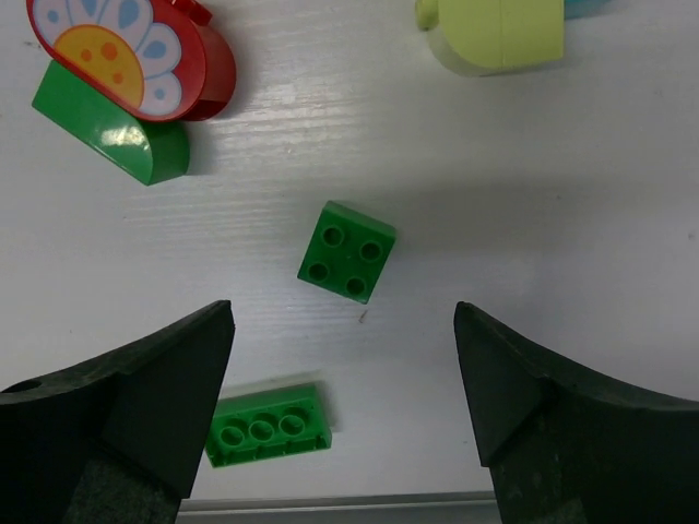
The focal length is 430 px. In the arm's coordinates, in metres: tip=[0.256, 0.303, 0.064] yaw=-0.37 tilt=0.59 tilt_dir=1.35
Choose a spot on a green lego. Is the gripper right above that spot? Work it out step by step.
Green lego: pixel (351, 246)
Where the gripper would land: (351, 287)
Offset right in the picture: about -0.001 m
Offset up in the picture: about 0.017 m
Picture right, in the arm's axes = (cos(yaw), sin(yaw)) = (cos(-0.37), sin(-0.37)) = (0.932, -0.362)
Picture up, in the arm's axes = (-sin(yaw), cos(yaw)) = (0.362, 0.932)
Move = offset right * picture right + offset up * picture up = -0.001 * (0.932, -0.362) + 0.017 * (0.362, 0.932) = (0.005, 0.016) m
New position = tip + move = (0.256, 0.303) + (0.005, 0.016) = (0.261, 0.319) m
Distance to move = sqrt(0.005^2 + 0.016^2) = 0.017 m
Lined up (within 0.02 m)? 0.017 < 0.02, so yes
